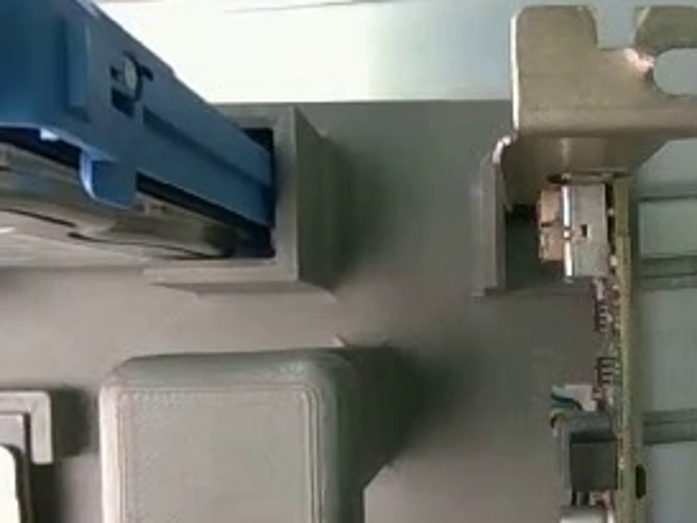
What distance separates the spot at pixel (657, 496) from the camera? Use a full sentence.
From where the picture was taken, the spot at pixel (657, 496) is about 249 mm away.
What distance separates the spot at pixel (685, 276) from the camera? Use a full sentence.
From where the picture was taken, the spot at pixel (685, 276) is about 251 mm away.
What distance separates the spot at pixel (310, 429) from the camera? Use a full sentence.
From where the picture was taken, the spot at pixel (310, 429) is about 117 mm away.
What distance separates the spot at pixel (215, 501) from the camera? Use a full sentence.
From where the picture was taken, the spot at pixel (215, 501) is about 118 mm away.
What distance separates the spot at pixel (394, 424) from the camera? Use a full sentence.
From where the picture was taken, the spot at pixel (394, 424) is about 253 mm away.
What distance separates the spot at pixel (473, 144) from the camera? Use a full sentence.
From where the picture was taken, the spot at pixel (473, 144) is about 254 mm away.
